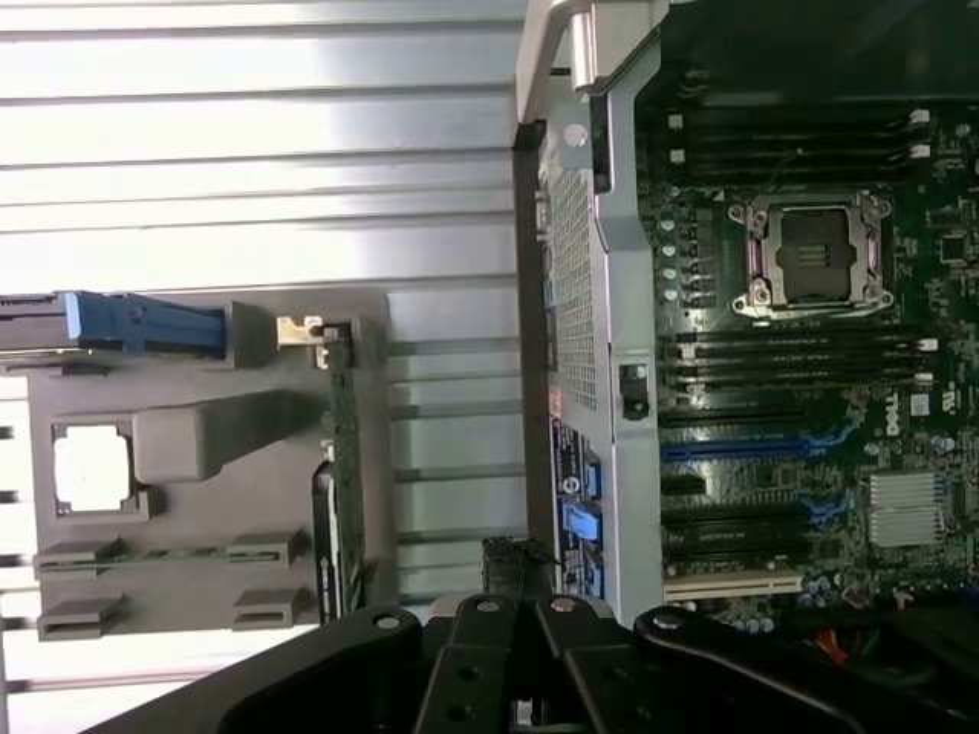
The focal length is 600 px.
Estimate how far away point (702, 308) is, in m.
0.361
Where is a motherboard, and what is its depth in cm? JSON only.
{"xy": [814, 233], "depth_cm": 36.2}
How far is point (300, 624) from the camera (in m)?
0.358
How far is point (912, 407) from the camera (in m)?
0.369
